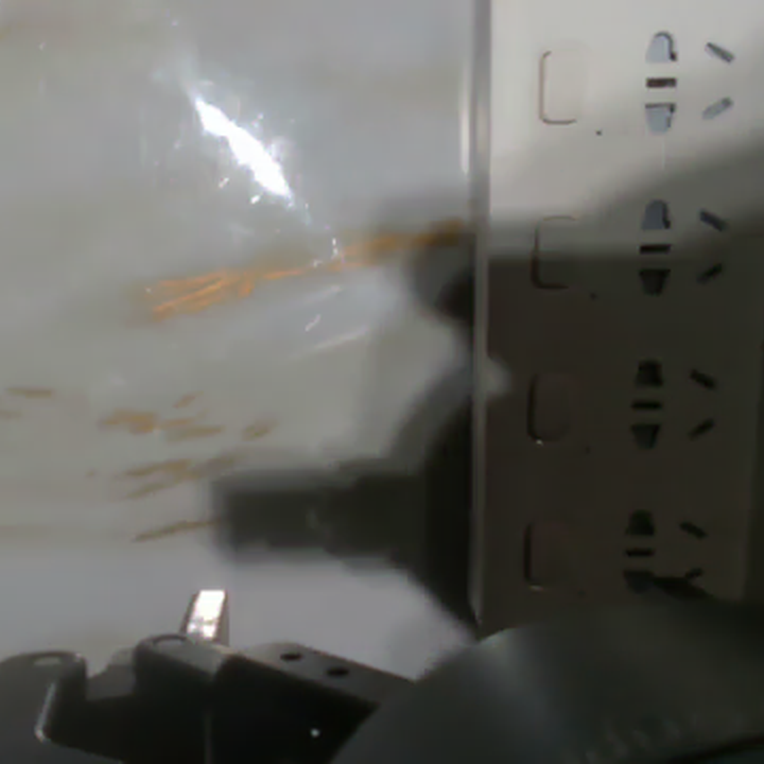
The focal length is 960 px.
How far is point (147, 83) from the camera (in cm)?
28.4
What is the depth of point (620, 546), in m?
0.270
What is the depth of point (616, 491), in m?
0.267
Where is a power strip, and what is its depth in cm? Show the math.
Position in the image: (633, 81)
Edge pixels: (488, 311), (762, 318)
Size in the image = √((762 − 488)² + (318 − 311)²) = 274 px
Actual size ≈ 7.2 cm
Distance = focal length × actual size ÷ size in the image = 960 × 7.2 ÷ 274 = 25.2 cm
